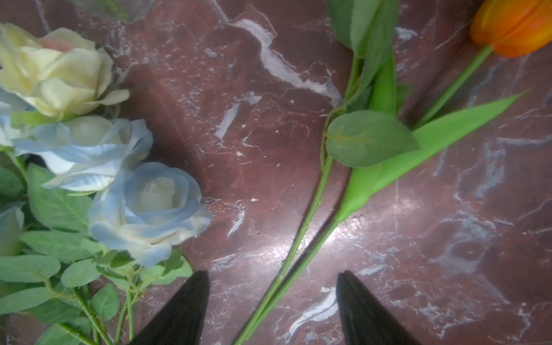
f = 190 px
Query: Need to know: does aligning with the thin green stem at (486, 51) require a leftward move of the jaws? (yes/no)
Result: no
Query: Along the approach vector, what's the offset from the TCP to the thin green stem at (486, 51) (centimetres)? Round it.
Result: 6 centimetres
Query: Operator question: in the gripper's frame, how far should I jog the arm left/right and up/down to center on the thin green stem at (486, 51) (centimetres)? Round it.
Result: 12 centimetres to the right, 9 centimetres up
